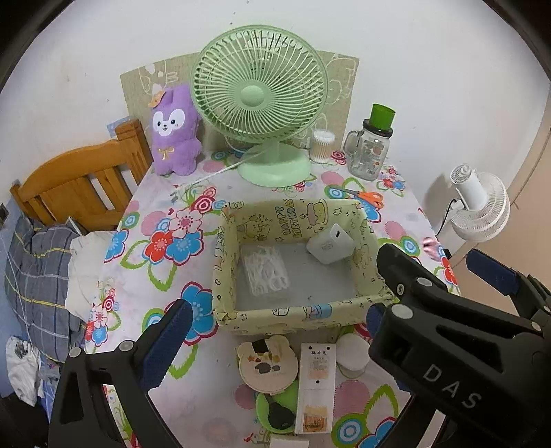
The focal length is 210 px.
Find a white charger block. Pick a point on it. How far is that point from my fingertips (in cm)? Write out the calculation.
Where the fingertips would meet: at (277, 296), depth ≈ 13.1 cm
White charger block: at (331, 244), depth ≈ 28.3 cm
Forward = object depth - fingertip depth = 28.3 - 13.1 = 15.2 cm
Right of the fingertips ≈ 7.4 cm
Down from the fingertips ≈ -3.0 cm
Distance = √(forward² + right² + down²) = √(15.2² + 7.4² + (-3.0)²) = 17.2 cm
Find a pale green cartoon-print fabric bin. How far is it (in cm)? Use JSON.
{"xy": [289, 220], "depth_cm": 30.0}
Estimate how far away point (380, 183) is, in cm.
47.7
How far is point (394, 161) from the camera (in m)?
0.596
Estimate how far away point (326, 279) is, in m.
0.312
